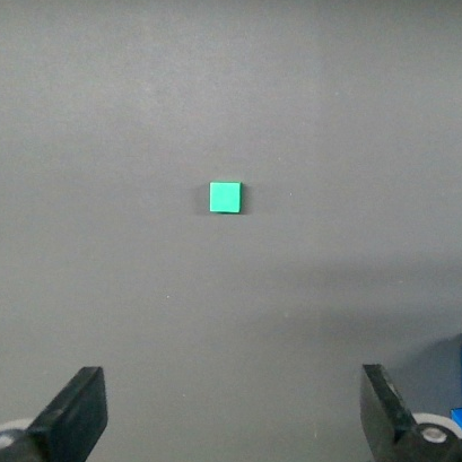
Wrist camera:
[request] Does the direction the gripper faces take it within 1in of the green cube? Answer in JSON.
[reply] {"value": false}
